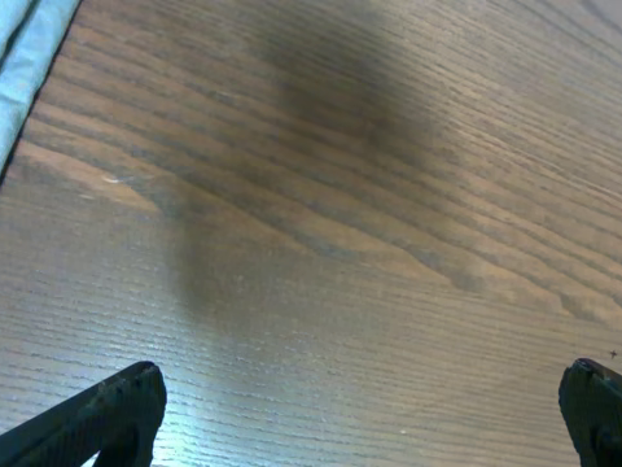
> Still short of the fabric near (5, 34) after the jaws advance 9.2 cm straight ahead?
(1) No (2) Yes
2
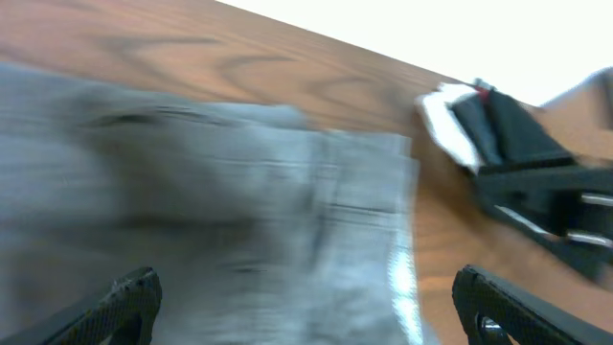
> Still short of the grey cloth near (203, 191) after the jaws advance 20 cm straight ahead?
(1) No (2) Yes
1
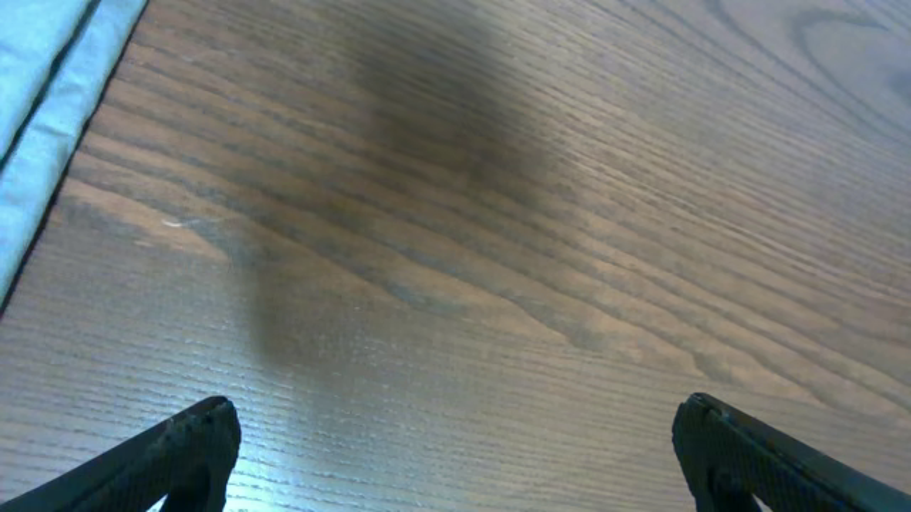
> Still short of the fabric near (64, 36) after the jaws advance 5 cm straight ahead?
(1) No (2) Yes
2
